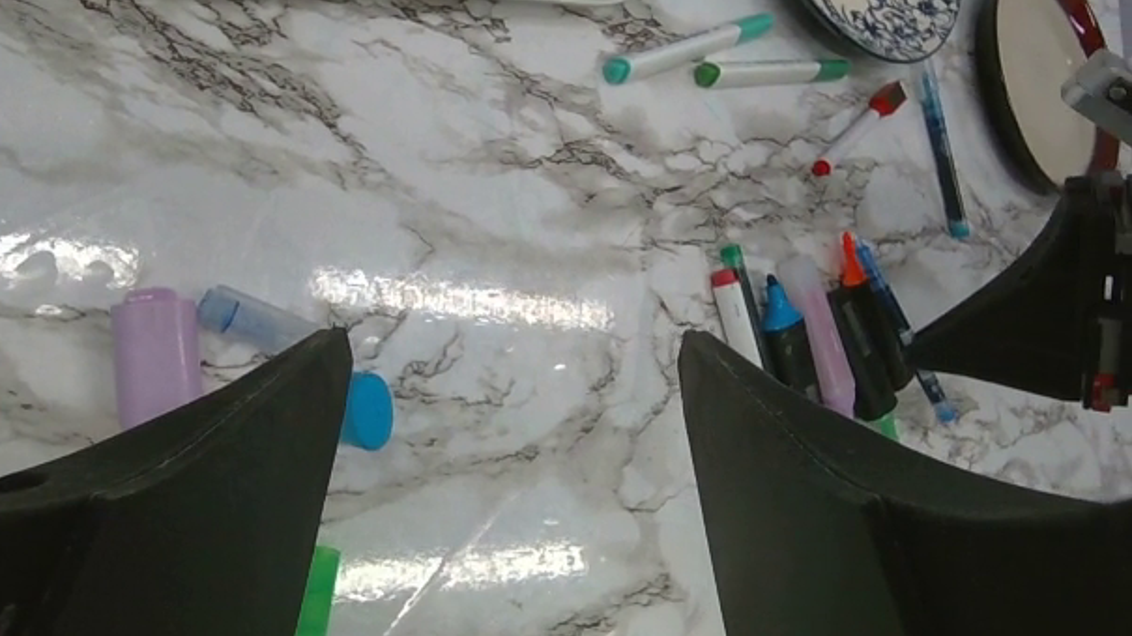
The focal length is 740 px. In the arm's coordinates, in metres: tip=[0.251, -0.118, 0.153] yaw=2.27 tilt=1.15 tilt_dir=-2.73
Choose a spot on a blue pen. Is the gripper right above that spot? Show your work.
Blue pen: pixel (863, 251)
Where the gripper would land: (323, 368)
Gap right in the image ≈ 0.306 m
Gap up in the image ≈ 0.073 m
Image right, in the arm's axes = (cos(yaw), sin(yaw)) = (cos(2.27), sin(2.27)) = (-0.644, 0.765)
Image up, in the arm's axes = (-sin(yaw), cos(yaw)) = (-0.765, -0.644)
Move = gap right · image right + gap up · image up = 0.306 · (-0.644, 0.765) + 0.073 · (-0.765, -0.644) = (-0.253, 0.187) m
New position = tip + move = (0.251, -0.118) + (-0.253, 0.187) = (-0.002, 0.069) m
Distance to move = √((-0.253)² + 0.187²) = 0.315 m
Lined up (within 0.02 m)? 0.315 ≥ 0.02, so no
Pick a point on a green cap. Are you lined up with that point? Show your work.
Green cap: pixel (326, 584)
Where the gripper would land: (323, 368)
Gap right in the image ≈ 0.003 m
Gap up in the image ≈ -0.073 m
Image right, in the arm's axes = (cos(yaw), sin(yaw)) = (cos(2.27), sin(2.27)) = (-0.644, 0.765)
Image up, in the arm's axes = (-sin(yaw), cos(yaw)) = (-0.765, -0.644)
Move = gap right · image right + gap up · image up = 0.003 · (-0.644, 0.765) + (-0.073) · (-0.765, -0.644) = (0.054, 0.049) m
New position = tip + move = (0.251, -0.118) + (0.054, 0.049) = (0.305, -0.069) m
Distance to move = √(0.054² + 0.049²) = 0.073 m
Lined up (within 0.02 m)? 0.073 ≥ 0.02, so no
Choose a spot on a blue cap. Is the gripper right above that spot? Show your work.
Blue cap: pixel (367, 423)
Where the gripper would land: (323, 368)
Gap right in the image ≈ 0.008 m
Gap up in the image ≈ -0.018 m
Image right, in the arm's axes = (cos(yaw), sin(yaw)) = (cos(2.27), sin(2.27)) = (-0.644, 0.765)
Image up, in the arm's axes = (-sin(yaw), cos(yaw)) = (-0.765, -0.644)
Move = gap right · image right + gap up · image up = 0.008 · (-0.644, 0.765) + (-0.018) · (-0.765, -0.644) = (0.009, 0.018) m
New position = tip + move = (0.251, -0.118) + (0.009, 0.018) = (0.260, -0.100) m
Distance to move = √(0.009² + 0.018²) = 0.02012 m
Lined up (within 0.02 m)? 0.02012 ≥ 0.02, so no
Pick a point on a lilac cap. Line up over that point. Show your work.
Lilac cap: pixel (156, 335)
Where the gripper would land: (323, 368)
Gap right in the image ≈ -0.056 m
Gap up in the image ≈ 0.008 m
Image right, in the arm's axes = (cos(yaw), sin(yaw)) = (cos(2.27), sin(2.27)) = (-0.644, 0.765)
Image up, in the arm's axes = (-sin(yaw), cos(yaw)) = (-0.765, -0.644)
Move = gap right · image right + gap up · image up = -0.056 · (-0.644, 0.765) + 0.008 · (-0.765, -0.644) = (0.030, -0.048) m
New position = tip + move = (0.251, -0.118) + (0.030, -0.048) = (0.281, -0.166) m
Distance to move = √(0.030² + (-0.048)²) = 0.057 m
Lined up before the move (within 0.02 m)? 0.057 ≥ 0.02, so no
